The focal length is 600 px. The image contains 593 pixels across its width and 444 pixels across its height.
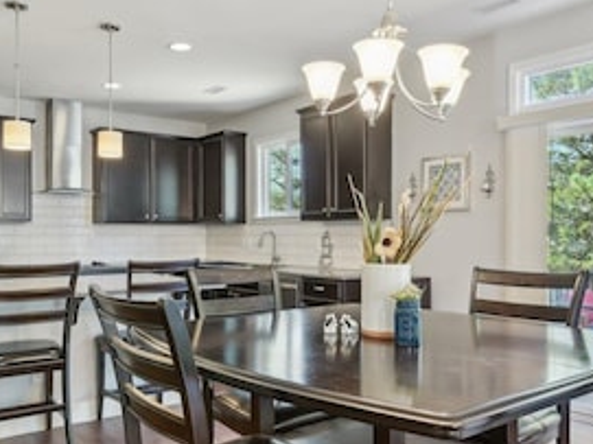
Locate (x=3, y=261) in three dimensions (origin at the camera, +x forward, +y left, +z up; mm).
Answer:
(5826, 2937, -395)

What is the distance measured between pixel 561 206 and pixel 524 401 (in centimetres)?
307

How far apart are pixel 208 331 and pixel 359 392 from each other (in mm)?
802

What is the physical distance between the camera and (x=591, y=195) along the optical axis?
12.9 feet

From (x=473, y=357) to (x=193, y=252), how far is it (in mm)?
5870

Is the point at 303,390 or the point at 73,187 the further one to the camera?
the point at 73,187

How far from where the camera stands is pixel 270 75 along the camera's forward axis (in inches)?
209

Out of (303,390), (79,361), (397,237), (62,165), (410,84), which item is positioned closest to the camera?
(303,390)

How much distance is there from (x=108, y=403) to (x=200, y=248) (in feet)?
11.5

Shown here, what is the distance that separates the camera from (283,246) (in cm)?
616

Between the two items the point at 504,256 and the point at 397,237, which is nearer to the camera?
the point at 397,237

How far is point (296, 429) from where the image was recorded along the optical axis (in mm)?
2153

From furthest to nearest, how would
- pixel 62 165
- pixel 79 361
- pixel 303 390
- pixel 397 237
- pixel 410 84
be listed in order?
pixel 62 165
pixel 410 84
pixel 79 361
pixel 397 237
pixel 303 390

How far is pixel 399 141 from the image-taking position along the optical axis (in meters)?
4.81

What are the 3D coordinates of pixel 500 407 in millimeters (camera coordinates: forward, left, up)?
(1211, -396, -367)

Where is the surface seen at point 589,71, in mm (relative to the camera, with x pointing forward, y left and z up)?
(3888, -1798, 931)

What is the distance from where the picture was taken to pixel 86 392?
3759 millimetres

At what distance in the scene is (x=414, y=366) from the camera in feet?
5.03

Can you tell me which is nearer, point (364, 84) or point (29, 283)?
point (364, 84)

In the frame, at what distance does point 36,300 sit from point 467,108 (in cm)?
315

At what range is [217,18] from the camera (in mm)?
3927

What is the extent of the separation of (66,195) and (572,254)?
482 cm

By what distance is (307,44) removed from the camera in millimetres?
4465
